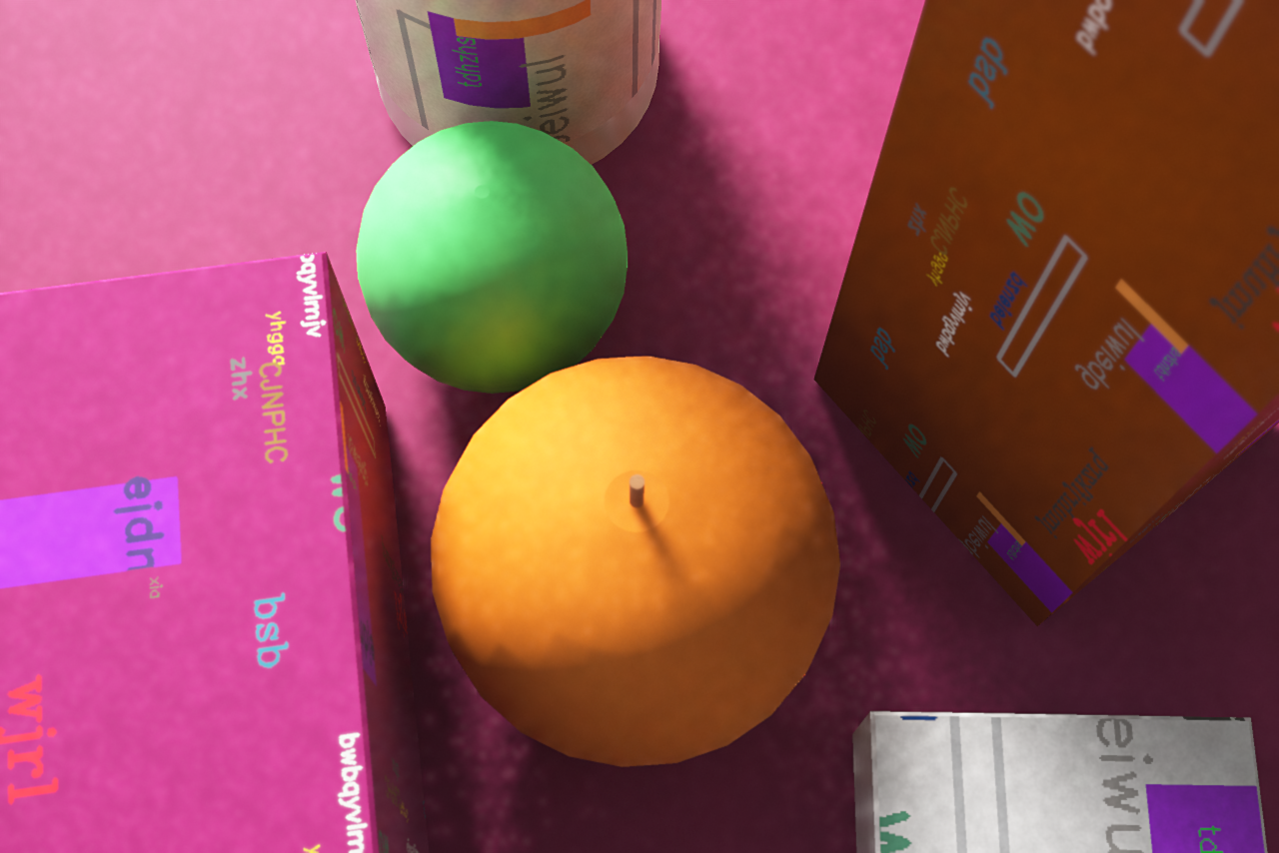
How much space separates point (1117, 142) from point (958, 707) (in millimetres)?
155

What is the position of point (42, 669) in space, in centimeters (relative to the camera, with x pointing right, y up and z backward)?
(-9.6, -3.9, -25.3)

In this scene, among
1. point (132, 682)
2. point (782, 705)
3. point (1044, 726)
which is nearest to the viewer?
point (132, 682)

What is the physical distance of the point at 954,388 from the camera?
0.295 meters

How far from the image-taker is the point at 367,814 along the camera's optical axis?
0.245 meters

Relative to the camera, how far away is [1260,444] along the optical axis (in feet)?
1.149

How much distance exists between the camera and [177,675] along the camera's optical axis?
0.253m

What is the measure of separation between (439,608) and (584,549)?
39 millimetres

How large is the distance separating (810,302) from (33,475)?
0.175m

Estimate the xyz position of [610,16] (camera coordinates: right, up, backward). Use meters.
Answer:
(-0.006, 0.084, -0.325)

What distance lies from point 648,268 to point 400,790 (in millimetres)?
138

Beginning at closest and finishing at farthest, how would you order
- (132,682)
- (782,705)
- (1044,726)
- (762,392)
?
(132,682)
(1044,726)
(782,705)
(762,392)

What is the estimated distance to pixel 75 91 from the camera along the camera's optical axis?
0.380 metres

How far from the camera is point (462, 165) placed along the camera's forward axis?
0.310 metres

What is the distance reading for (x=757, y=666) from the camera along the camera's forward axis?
0.902 feet

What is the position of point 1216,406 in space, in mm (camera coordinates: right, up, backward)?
(82, 3, -226)

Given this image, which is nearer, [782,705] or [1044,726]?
[1044,726]

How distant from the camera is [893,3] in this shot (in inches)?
15.39

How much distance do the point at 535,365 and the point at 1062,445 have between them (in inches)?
4.19

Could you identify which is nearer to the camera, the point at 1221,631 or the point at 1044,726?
the point at 1044,726

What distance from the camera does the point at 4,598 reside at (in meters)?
0.257

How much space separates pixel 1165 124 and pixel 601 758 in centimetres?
15.3

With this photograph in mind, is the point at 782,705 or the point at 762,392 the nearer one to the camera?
the point at 782,705
